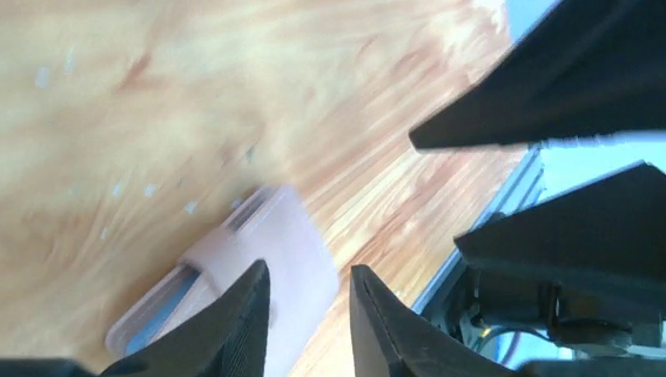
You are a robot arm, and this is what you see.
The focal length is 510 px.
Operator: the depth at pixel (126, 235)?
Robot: Somewhere near 18.8 cm.
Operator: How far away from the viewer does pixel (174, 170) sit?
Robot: 20.7 cm, roughly.
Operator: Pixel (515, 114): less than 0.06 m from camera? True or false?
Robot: false
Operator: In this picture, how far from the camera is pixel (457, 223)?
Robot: The depth is 44.8 cm.
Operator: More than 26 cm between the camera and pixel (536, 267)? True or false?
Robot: false
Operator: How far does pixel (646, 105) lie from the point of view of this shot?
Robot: Its depth is about 11.7 cm.
